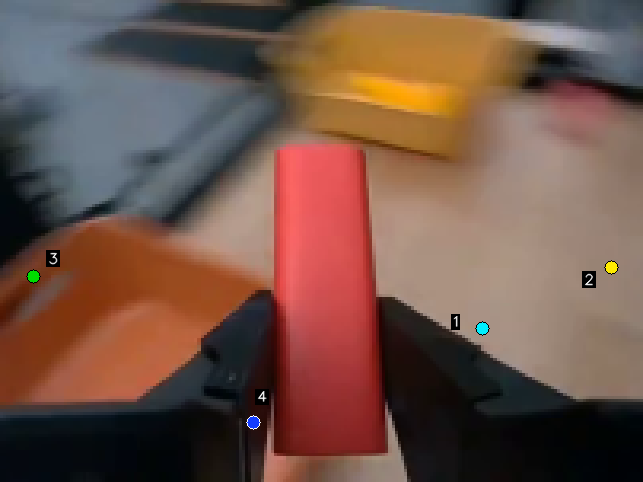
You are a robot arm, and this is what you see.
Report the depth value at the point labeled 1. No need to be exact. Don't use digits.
thirty centimetres

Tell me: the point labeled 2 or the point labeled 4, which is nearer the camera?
the point labeled 4

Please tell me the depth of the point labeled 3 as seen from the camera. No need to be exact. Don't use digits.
twenty-six centimetres

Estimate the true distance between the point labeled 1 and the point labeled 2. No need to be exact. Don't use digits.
eleven centimetres

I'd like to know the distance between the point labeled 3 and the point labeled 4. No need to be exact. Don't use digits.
twenty-five centimetres

